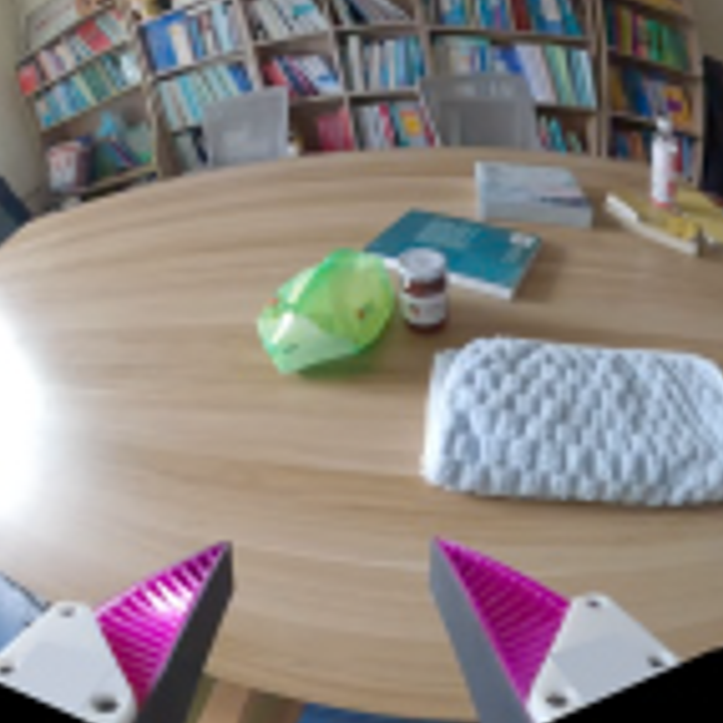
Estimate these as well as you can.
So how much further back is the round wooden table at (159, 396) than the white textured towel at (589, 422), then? It's 155 millimetres deeper.
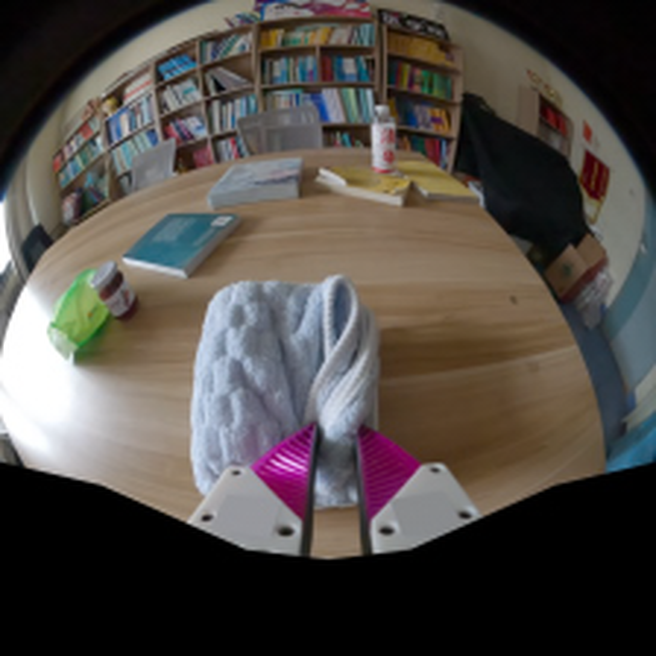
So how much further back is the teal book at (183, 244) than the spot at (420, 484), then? It's 315 millimetres deeper.
